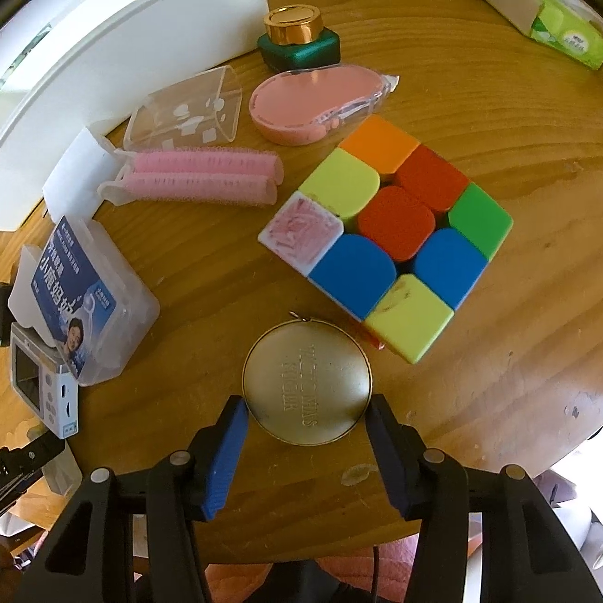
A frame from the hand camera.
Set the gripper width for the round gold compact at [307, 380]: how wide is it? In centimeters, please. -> I'd say 5.3 centimeters.
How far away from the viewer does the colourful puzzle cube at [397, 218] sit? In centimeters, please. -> That's 6.9 centimeters.
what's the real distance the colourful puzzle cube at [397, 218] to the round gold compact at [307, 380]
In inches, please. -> Straight line: 2.7 inches.
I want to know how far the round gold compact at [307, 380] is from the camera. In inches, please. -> Somewhere near 4.4 inches.
